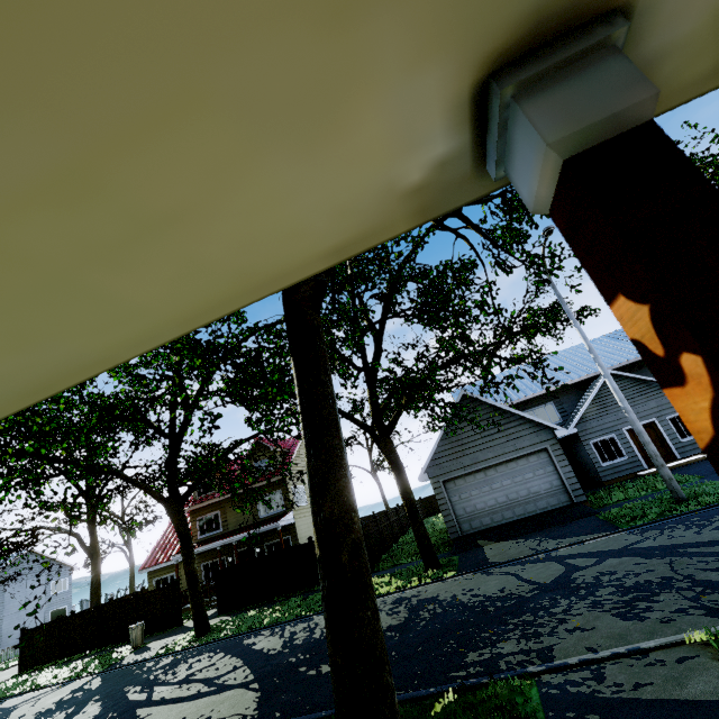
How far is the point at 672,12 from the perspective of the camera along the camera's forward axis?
593 millimetres

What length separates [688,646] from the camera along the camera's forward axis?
15.7 feet

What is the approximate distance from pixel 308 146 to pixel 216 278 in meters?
0.38

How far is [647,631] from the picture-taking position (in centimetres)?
541

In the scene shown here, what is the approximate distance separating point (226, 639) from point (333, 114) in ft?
57.8

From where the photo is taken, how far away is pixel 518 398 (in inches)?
945

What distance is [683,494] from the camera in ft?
38.6

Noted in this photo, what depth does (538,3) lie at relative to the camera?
524 millimetres

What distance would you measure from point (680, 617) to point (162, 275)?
824cm

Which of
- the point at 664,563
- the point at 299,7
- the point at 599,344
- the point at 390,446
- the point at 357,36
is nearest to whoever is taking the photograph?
the point at 299,7

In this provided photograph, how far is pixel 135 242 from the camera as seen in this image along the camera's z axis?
69 centimetres

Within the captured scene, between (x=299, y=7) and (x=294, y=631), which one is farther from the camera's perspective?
(x=294, y=631)

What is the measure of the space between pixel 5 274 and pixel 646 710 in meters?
6.24

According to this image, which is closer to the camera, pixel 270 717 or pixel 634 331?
pixel 634 331

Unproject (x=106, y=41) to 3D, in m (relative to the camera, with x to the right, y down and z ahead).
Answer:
(-0.30, -0.38, 0.43)

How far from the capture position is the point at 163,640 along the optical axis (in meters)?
16.6

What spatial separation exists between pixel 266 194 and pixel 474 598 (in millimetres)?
11158

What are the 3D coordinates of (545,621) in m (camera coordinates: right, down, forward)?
(3.48, 4.91, 6.73)

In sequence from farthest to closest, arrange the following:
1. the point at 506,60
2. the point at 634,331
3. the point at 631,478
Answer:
1. the point at 631,478
2. the point at 506,60
3. the point at 634,331

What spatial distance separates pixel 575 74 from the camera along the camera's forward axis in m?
0.57

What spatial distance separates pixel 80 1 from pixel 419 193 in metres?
0.59

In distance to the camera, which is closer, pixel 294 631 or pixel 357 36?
pixel 357 36

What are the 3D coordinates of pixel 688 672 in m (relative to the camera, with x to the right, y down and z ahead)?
(3.88, 3.69, 4.24)
